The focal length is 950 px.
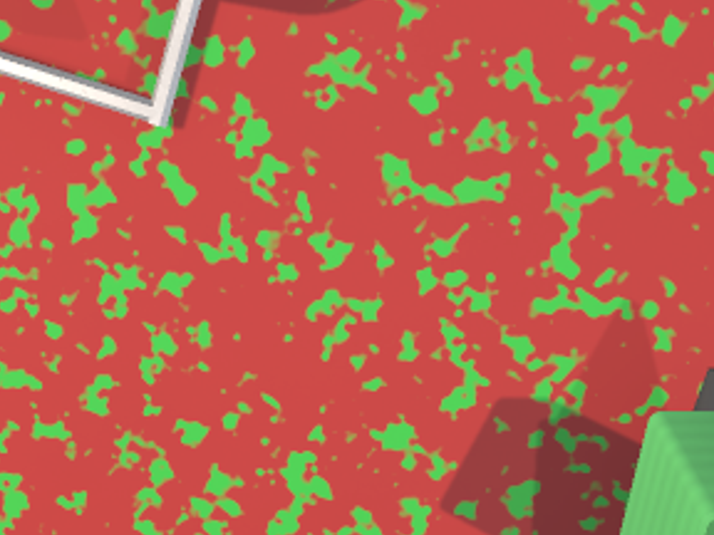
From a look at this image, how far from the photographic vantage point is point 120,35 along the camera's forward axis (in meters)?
0.167

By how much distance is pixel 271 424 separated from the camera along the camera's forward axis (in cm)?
18.4

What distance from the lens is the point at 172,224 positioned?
175 mm

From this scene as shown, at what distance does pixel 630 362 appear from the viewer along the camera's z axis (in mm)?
179

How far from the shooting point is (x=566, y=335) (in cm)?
17.8

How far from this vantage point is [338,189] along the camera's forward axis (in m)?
0.172

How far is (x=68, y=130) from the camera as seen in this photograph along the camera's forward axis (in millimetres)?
171

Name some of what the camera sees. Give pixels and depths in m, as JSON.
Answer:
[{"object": "hex key", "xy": [26, 68], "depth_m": 0.165}]

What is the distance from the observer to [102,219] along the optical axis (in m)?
0.175
